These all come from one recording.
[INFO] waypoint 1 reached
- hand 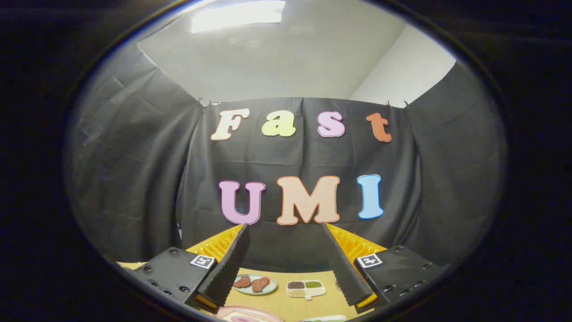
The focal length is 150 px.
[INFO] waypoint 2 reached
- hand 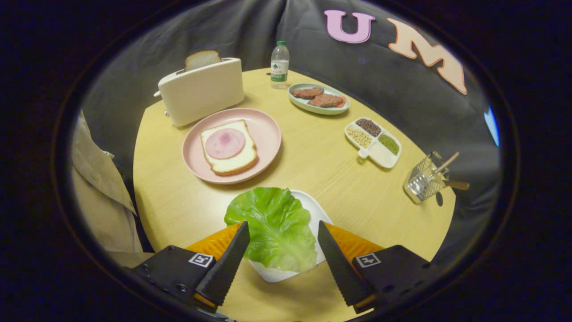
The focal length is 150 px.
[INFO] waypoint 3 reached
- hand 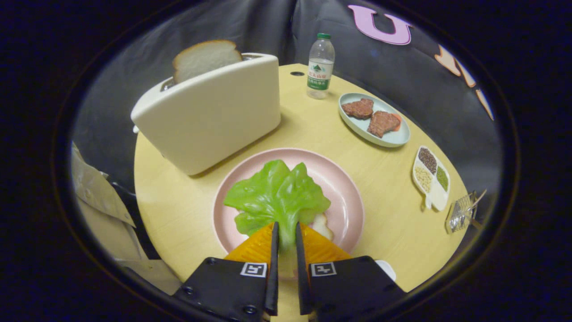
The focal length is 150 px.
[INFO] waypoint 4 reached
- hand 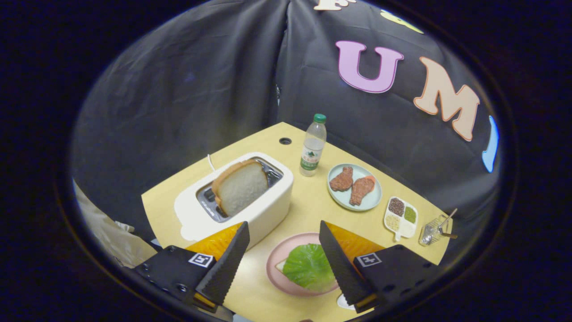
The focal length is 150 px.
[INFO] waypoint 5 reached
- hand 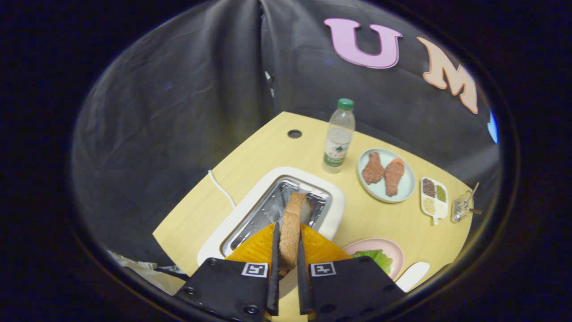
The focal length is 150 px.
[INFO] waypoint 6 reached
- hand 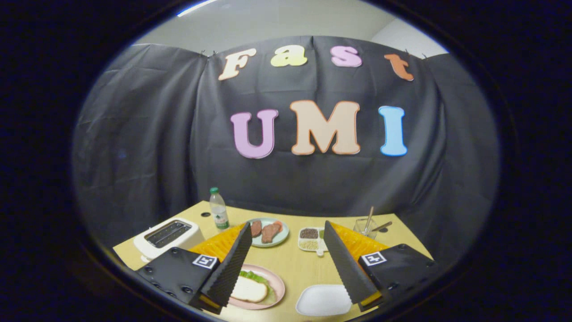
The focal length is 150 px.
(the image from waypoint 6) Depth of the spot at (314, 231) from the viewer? 53.9 cm
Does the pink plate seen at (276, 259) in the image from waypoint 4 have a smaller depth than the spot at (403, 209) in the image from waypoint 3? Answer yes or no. No
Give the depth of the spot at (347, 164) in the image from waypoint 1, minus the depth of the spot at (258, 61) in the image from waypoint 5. 32.3 cm
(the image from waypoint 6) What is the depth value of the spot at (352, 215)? 71.2 cm
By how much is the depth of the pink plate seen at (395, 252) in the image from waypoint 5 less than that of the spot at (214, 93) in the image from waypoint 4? 30.5 cm
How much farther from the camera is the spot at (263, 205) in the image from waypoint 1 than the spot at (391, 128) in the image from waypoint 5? 28.3 cm
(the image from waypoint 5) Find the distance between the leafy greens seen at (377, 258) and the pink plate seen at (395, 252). 6.1 cm
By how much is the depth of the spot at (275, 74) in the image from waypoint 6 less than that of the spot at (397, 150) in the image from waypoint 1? 11.4 cm
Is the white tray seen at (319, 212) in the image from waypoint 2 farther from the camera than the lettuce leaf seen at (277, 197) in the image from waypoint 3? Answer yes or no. Yes
